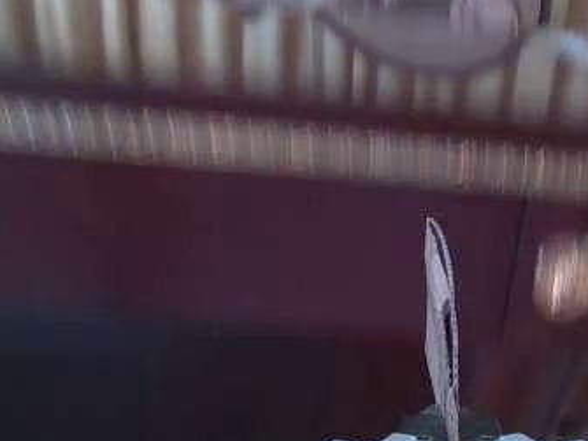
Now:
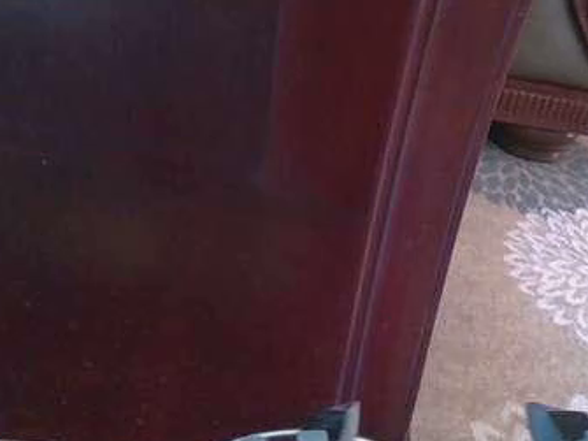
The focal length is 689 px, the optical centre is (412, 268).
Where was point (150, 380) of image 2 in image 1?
out of view
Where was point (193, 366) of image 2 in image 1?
out of view
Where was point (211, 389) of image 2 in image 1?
out of view
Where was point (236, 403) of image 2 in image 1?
out of view
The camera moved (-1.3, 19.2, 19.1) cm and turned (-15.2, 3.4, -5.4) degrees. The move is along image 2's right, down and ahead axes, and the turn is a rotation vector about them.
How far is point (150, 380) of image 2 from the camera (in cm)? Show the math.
Match in image 1: out of view, so can't triangulate
Estimated depth ≈ 57.2 cm
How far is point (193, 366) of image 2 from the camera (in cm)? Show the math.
Match in image 1: out of view, so can't triangulate
Estimated depth ≈ 56.7 cm
